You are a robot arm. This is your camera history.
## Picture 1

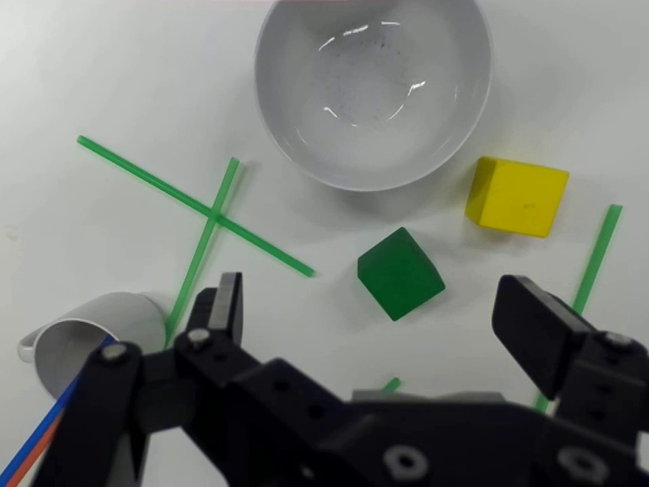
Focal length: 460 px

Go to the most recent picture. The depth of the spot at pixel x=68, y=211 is 42.9 centimeters.
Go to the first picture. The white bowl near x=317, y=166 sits 34.2 centimeters from the camera.
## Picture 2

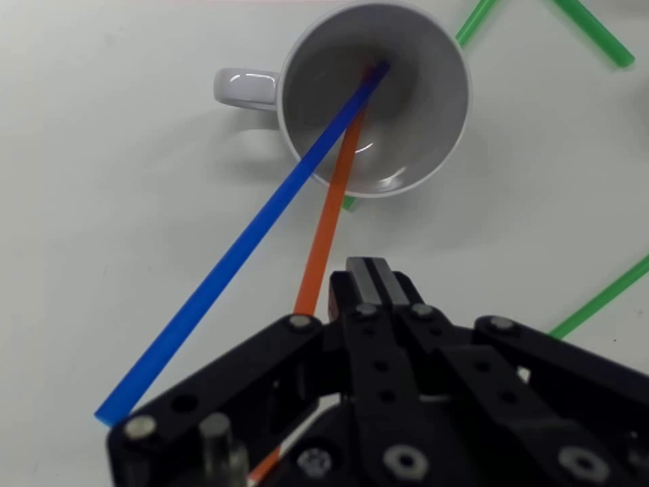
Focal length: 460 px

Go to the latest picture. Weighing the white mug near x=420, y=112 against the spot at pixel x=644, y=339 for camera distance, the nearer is the white mug near x=420, y=112.
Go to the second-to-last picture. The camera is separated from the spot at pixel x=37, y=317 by 46.2 centimeters.
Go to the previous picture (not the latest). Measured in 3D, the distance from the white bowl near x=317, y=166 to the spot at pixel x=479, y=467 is 28.3 centimeters.
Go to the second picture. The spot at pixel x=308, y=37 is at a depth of 21.5 centimeters.
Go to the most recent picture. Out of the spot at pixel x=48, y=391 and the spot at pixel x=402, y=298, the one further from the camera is the spot at pixel x=48, y=391.
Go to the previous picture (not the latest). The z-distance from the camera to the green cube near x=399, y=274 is 37.0 centimeters.
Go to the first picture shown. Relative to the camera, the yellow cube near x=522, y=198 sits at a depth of 35.0 centimeters.
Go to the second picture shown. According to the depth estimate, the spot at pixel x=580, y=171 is 34.5 centimeters from the camera.
